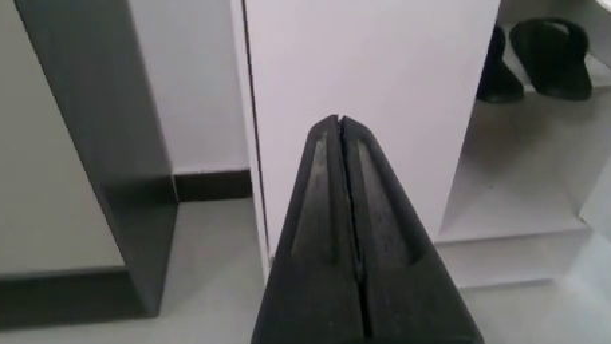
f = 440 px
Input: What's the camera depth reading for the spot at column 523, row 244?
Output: 27.2 inches
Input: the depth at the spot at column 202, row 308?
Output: 28.2 inches
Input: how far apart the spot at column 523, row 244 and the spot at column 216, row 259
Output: 19.7 inches
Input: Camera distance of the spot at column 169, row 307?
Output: 28.3 inches
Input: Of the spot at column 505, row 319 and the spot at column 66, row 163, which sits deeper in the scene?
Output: The spot at column 505, row 319
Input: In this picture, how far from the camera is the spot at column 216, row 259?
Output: 30.7 inches
